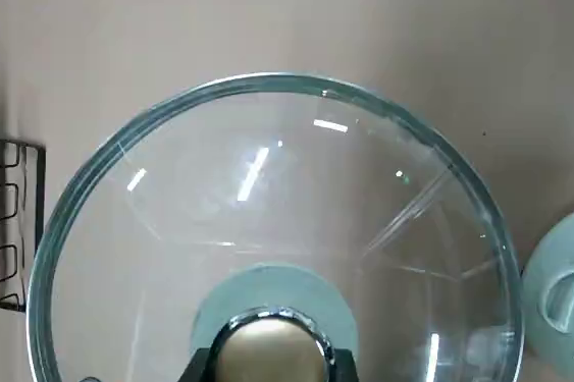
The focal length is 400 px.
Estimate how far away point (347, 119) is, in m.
0.19
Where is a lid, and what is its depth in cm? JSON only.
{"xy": [275, 193], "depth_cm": 21.6}
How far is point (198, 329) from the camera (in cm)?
14.5
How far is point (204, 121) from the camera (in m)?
0.19
